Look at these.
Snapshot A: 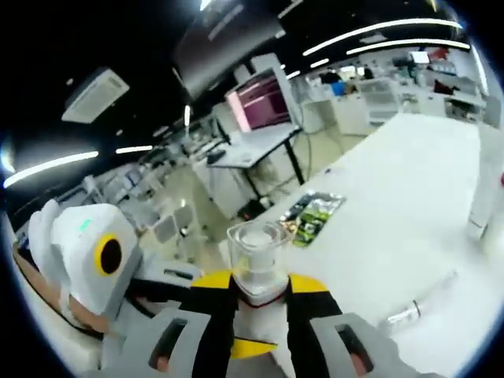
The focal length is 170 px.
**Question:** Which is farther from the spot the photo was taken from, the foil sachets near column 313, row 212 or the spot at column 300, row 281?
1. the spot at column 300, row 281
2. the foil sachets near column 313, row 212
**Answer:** 2

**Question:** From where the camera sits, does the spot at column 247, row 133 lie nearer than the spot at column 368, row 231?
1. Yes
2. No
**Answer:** 2

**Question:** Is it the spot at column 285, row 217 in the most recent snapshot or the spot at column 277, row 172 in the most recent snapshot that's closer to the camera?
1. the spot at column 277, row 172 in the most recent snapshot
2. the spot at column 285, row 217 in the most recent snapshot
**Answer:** 2

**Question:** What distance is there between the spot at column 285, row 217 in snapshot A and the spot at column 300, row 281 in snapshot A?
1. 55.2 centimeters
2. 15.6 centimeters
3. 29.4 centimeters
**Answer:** 3

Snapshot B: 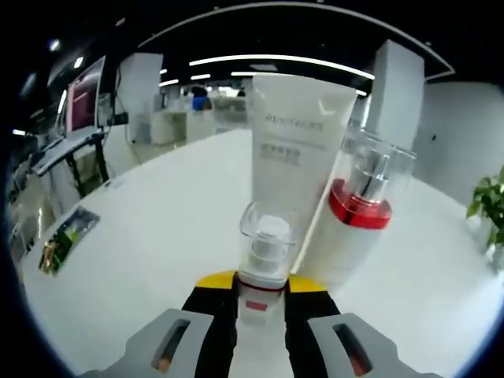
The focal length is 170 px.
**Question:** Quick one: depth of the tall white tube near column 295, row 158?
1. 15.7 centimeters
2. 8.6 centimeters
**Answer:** 2

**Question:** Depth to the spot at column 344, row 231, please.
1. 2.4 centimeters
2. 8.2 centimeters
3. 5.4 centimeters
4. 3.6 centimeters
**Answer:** 2

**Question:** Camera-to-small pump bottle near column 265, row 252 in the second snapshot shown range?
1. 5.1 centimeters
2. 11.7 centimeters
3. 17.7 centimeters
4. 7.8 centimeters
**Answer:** 4

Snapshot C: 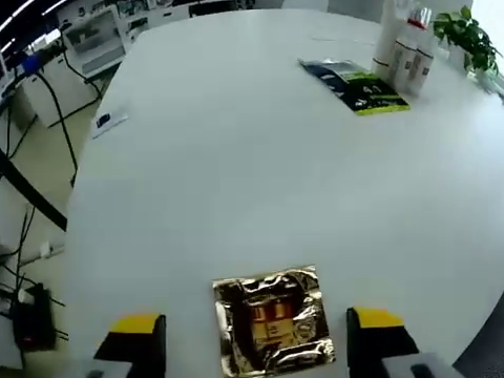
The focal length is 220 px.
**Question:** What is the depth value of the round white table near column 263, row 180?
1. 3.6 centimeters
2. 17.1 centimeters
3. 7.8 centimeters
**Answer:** 2

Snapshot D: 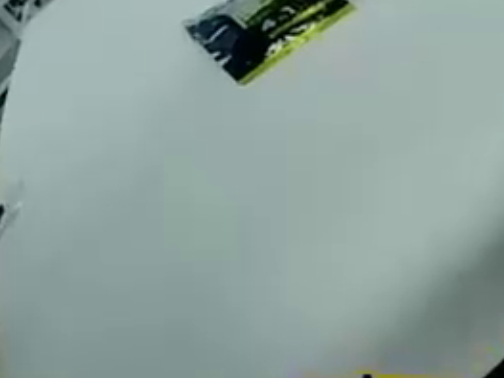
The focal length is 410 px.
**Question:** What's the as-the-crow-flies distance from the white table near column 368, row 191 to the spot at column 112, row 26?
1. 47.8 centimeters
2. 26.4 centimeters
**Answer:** 1

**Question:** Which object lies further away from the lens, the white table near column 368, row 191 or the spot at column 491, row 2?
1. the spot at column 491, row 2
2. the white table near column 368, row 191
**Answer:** 1

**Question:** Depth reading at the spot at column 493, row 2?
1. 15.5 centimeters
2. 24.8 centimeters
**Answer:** 2

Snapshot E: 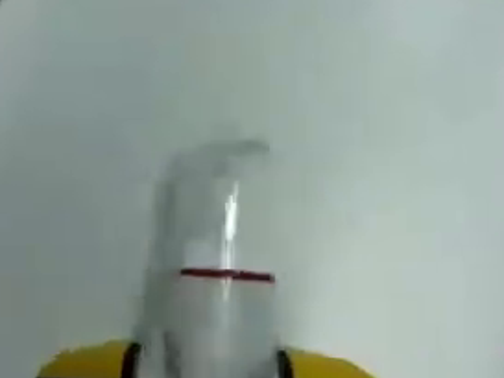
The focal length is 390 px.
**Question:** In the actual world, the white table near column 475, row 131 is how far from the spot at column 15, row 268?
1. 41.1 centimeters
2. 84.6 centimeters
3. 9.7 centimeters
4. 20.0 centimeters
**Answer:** 4

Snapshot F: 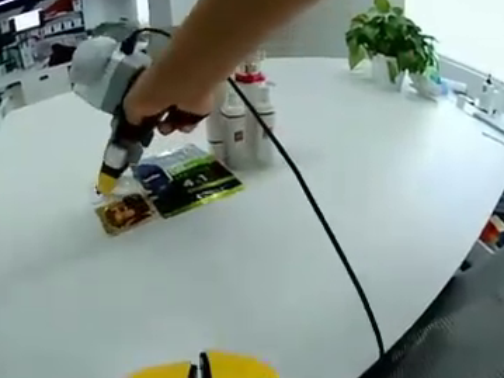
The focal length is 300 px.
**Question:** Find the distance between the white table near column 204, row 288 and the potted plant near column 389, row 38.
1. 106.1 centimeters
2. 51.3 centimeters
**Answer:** 1

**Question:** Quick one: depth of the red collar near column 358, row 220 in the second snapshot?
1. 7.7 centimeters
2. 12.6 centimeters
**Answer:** 1

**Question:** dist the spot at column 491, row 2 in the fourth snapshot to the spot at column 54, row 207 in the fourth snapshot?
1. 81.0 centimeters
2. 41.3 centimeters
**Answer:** 2

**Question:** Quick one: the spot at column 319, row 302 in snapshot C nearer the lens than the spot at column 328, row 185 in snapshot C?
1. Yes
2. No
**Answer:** 1

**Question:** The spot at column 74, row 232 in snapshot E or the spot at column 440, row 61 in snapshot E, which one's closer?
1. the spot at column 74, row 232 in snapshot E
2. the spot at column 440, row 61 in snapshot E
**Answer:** 1

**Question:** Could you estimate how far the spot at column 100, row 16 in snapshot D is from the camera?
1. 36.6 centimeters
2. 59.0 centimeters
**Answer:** 2

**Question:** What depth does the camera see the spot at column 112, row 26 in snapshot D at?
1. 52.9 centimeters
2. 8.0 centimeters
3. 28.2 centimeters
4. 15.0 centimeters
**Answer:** 1

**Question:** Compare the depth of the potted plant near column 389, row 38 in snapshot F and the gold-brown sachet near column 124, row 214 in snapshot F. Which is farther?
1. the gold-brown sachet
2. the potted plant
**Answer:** 2

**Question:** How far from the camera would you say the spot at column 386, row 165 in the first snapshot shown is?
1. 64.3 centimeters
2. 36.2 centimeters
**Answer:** 2

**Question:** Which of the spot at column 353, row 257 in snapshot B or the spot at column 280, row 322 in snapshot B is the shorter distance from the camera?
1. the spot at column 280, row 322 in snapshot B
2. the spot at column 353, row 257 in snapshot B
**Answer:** 2

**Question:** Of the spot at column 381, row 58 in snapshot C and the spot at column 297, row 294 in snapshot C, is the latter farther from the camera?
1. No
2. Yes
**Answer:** 1

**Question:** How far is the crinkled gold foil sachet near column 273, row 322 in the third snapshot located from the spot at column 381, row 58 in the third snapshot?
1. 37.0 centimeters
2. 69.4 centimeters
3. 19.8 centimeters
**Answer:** 1

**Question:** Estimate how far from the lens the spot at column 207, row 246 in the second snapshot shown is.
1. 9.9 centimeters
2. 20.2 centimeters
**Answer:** 2

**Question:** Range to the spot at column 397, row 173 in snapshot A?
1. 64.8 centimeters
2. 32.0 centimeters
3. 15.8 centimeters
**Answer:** 2

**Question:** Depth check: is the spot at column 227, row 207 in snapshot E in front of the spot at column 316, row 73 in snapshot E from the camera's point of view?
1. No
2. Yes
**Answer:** 2

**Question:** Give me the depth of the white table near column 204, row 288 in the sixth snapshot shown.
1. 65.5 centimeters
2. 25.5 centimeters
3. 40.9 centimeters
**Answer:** 2

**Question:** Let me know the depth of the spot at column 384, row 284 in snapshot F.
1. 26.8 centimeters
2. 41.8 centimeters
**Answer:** 1

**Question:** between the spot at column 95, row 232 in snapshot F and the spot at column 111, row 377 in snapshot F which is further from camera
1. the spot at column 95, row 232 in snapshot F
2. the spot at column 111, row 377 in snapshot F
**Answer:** 1

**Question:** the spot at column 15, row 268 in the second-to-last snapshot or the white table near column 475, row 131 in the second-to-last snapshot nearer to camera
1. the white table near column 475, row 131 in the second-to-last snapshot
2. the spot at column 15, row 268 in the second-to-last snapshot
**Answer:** 2

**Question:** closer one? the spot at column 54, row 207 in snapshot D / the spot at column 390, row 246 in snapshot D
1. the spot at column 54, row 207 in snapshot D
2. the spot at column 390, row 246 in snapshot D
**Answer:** 2

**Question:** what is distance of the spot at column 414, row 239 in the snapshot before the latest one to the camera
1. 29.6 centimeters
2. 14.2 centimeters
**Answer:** 2

